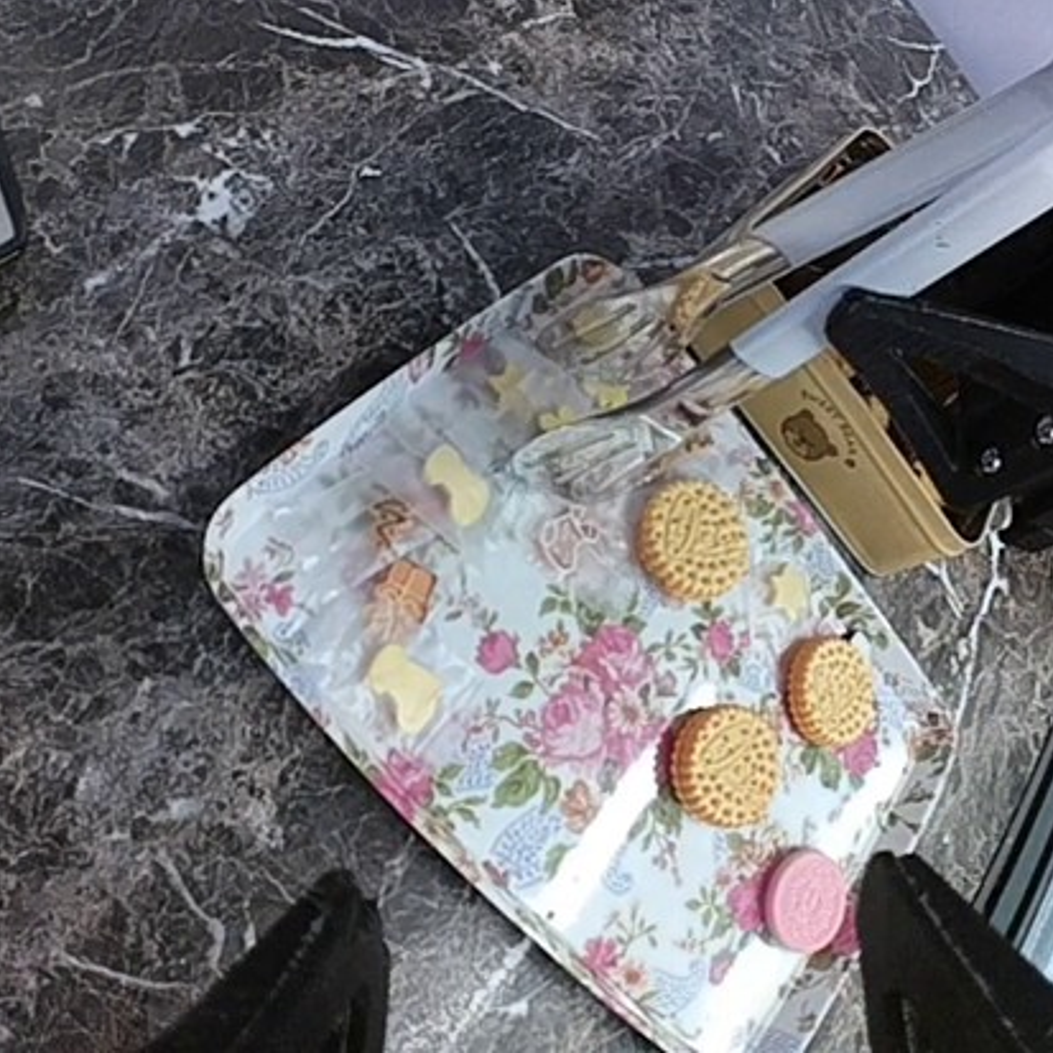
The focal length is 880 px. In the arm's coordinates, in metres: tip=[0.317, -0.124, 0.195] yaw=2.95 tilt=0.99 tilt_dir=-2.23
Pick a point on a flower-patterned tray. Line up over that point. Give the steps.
Flower-patterned tray: pixel (534, 784)
Spot straight below the gripper: (281, 840)
Offset right in the picture ≈ 0.084 m
Offset up in the picture ≈ 0.022 m
Picture right, in the arm's axes = (cos(yaw), sin(yaw)) = (cos(2.95), sin(2.95)) = (-0.982, 0.190)
Picture up, in the arm's axes = (-sin(yaw), cos(yaw)) = (-0.190, -0.982)
Move = offset right * picture right + offset up * picture up = 0.084 * (-0.982, 0.190) + 0.022 * (-0.190, -0.982) = (-0.087, -0.006) m
Target = tip + move = (0.317, -0.124) + (-0.087, -0.006) = (0.230, -0.130) m
Length of the move = sqrt((-0.087)^2 + (-0.006)^2) = 0.087 m
Lined up already (within 0.02 m)? 0.087 >= 0.02, so no
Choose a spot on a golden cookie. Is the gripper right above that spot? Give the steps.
Golden cookie: pixel (692, 531)
Spot straight below the gripper: (281, 840)
Offset right in the picture ≈ 0.145 m
Offset up in the picture ≈ 0.119 m
Picture right, in the arm's axes = (cos(yaw), sin(yaw)) = (cos(2.95), sin(2.95)) = (-0.982, 0.190)
Picture up, in the arm's axes = (-sin(yaw), cos(yaw)) = (-0.190, -0.982)
Move = offset right * picture right + offset up * picture up = 0.145 * (-0.982, 0.190) + 0.119 * (-0.190, -0.982) = (-0.165, -0.089) m
Target = tip + move = (0.317, -0.124) + (-0.165, -0.089) = (0.152, -0.213) m
Length of the move = sqrt((-0.165)^2 + (-0.089)^2) = 0.187 m
Lined up (within 0.02 m)? 0.187 >= 0.02, so no
